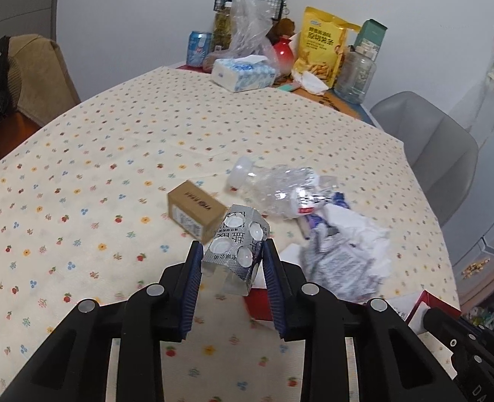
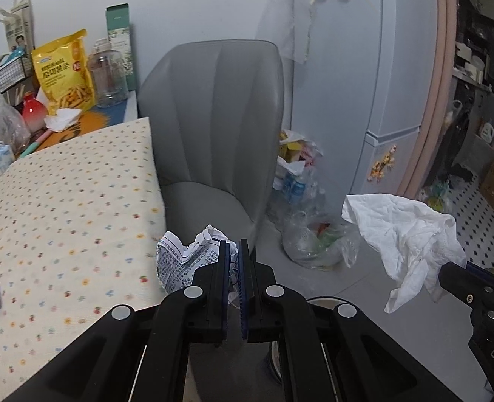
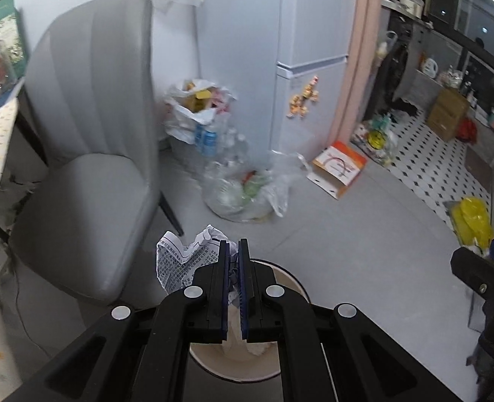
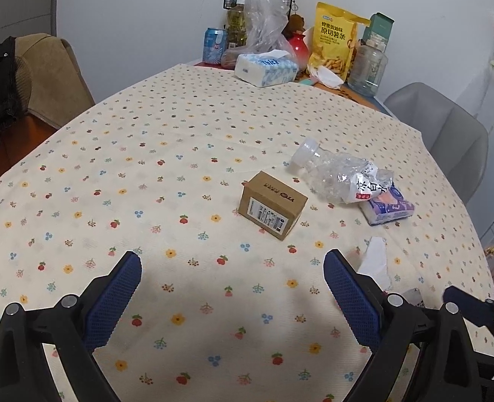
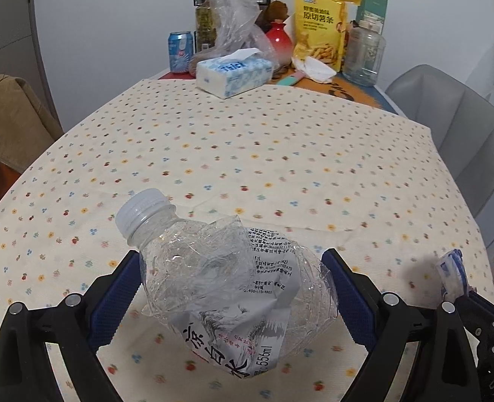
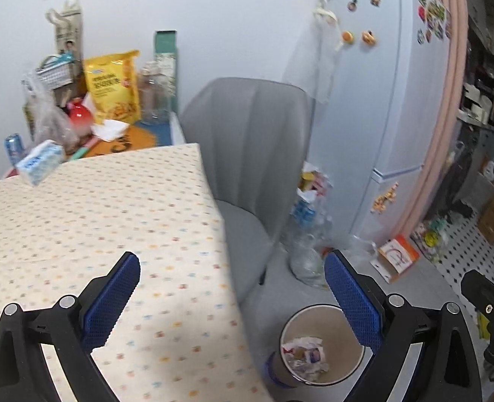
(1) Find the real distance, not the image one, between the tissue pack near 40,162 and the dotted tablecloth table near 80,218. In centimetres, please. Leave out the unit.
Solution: 26.8
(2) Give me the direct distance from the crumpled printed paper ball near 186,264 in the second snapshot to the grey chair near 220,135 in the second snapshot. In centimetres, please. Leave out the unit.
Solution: 58.8
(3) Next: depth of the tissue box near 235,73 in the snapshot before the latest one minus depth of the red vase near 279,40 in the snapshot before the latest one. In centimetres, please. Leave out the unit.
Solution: -16.7
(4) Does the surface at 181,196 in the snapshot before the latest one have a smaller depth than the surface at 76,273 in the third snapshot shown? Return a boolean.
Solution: true
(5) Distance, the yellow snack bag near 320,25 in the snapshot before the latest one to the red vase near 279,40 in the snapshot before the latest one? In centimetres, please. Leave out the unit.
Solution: 14.6
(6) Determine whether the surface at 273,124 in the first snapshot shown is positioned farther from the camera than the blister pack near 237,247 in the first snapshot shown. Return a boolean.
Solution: true
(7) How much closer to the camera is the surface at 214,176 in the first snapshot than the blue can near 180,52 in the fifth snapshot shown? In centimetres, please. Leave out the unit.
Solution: 21.7
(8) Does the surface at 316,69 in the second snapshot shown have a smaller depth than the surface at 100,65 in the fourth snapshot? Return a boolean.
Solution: true
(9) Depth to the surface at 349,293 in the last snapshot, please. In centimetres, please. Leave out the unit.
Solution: 8.7
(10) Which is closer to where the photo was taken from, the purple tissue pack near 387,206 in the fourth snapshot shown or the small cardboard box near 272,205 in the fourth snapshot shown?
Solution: small cardboard box
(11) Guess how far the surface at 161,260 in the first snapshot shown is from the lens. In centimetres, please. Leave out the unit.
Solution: 17.6
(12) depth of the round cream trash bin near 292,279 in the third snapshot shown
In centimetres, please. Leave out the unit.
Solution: 43.1
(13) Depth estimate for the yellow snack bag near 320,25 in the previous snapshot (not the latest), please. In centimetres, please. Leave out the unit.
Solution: 51.8
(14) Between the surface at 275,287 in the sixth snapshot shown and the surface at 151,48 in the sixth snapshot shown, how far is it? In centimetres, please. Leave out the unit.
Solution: 125.4
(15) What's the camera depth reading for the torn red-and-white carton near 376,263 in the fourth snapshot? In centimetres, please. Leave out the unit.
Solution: 14.4
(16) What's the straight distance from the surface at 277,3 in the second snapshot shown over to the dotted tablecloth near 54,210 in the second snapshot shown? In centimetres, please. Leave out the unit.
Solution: 110.3
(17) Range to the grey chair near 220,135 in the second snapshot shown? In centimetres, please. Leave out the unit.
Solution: 67.1
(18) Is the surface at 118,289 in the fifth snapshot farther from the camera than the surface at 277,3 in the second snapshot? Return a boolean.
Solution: false
